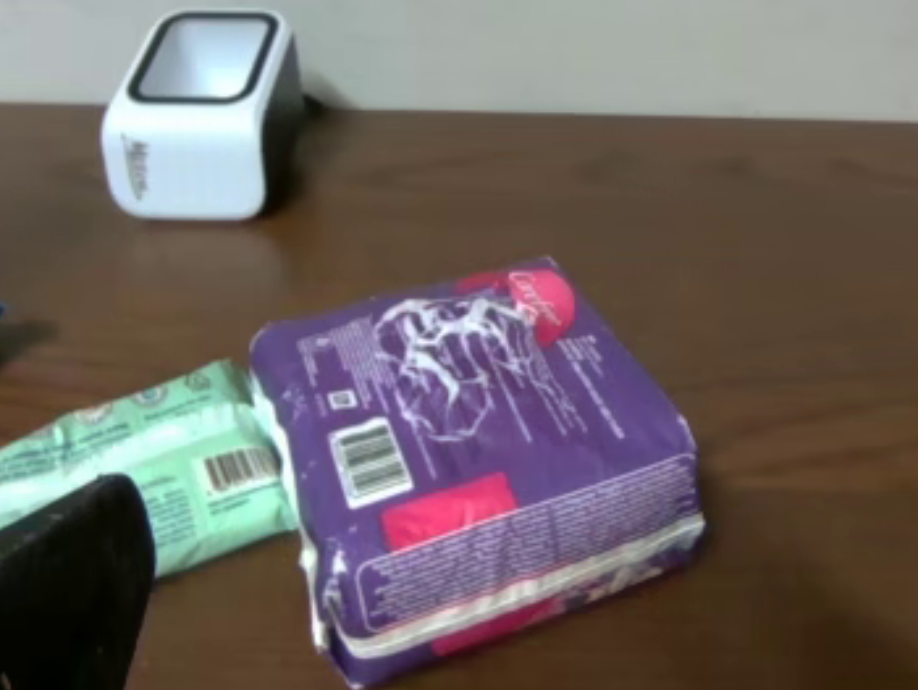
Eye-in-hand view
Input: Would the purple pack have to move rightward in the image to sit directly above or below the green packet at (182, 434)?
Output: No.
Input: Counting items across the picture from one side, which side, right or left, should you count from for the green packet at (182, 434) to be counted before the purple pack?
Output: Left.
